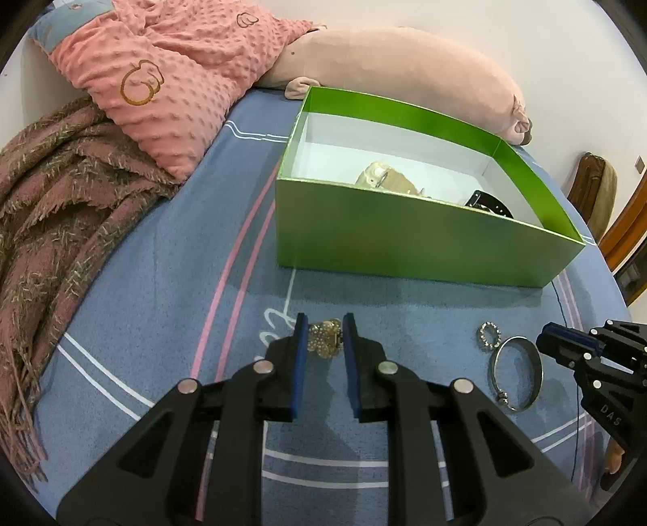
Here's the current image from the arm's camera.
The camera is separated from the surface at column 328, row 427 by 11.1 centimetres.
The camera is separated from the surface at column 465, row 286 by 18.0 centimetres.
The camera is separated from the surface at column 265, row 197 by 21.5 centimetres.
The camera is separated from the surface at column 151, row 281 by 14.8 centimetres.
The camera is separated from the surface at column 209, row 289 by 15.2 centimetres.
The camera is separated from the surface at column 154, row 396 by 10.2 centimetres.
